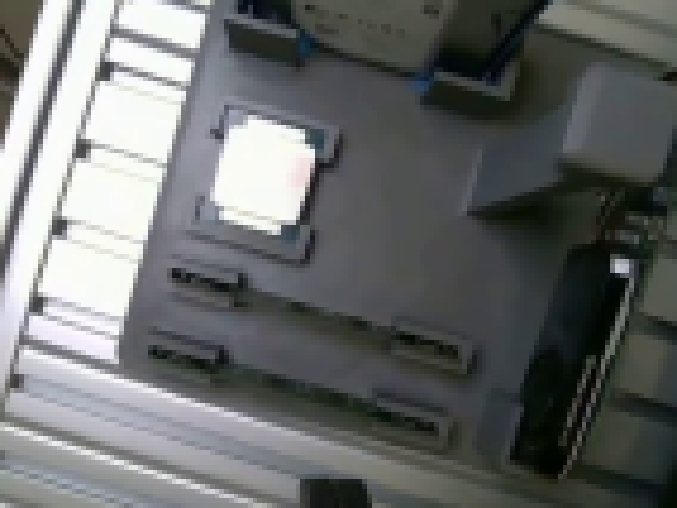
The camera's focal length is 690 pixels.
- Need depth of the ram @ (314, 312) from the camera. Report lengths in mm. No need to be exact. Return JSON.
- {"answer_mm": 326}
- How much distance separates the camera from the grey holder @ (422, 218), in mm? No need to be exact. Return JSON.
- {"answer_mm": 332}
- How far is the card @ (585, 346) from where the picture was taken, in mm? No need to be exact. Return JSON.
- {"answer_mm": 263}
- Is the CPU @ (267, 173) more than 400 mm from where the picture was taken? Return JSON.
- {"answer": false}
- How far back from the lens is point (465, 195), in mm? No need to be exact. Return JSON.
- {"answer_mm": 334}
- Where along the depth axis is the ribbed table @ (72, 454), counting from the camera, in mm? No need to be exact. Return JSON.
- {"answer_mm": 326}
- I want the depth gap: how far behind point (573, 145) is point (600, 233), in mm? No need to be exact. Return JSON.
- {"answer_mm": 94}
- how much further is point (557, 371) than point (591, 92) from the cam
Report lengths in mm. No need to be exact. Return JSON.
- {"answer_mm": 78}
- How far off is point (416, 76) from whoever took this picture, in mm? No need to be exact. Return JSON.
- {"answer_mm": 333}
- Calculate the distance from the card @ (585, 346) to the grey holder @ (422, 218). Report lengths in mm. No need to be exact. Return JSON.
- {"answer_mm": 101}
